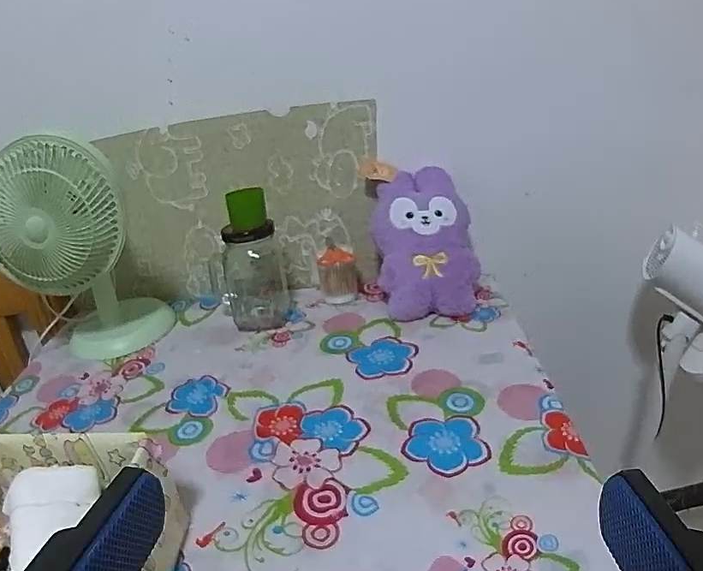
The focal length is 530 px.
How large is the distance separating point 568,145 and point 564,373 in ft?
1.343

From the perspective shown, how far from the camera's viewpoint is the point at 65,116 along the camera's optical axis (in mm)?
721

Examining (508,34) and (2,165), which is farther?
(508,34)

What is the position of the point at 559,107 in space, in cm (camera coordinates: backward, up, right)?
(-72.1, 27.4, 30.9)

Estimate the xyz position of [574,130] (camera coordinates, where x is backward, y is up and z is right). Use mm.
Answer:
(-734, 243, 338)

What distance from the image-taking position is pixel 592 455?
0.968 meters

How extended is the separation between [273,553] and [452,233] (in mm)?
470

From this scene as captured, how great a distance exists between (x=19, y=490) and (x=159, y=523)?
281 mm

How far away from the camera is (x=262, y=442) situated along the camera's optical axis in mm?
482

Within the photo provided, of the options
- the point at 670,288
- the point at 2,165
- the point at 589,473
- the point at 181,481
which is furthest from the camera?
the point at 670,288

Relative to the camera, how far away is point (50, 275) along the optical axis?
1.936 feet

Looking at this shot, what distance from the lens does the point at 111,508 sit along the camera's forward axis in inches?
3.48

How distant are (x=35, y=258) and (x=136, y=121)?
0.275 meters

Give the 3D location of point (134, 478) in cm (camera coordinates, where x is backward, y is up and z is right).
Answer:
(-9.9, -4.0, -4.7)

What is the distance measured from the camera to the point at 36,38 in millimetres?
668

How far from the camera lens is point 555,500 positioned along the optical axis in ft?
1.221

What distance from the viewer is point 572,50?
2.252 ft

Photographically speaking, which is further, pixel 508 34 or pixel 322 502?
pixel 508 34

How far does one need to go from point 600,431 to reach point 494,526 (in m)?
0.716

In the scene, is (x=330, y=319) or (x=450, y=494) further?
(x=330, y=319)

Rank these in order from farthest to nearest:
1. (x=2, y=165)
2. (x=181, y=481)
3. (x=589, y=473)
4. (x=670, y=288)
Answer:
(x=670, y=288)
(x=2, y=165)
(x=181, y=481)
(x=589, y=473)

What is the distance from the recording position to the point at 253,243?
66.6 centimetres

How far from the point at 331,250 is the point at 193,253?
0.779 ft
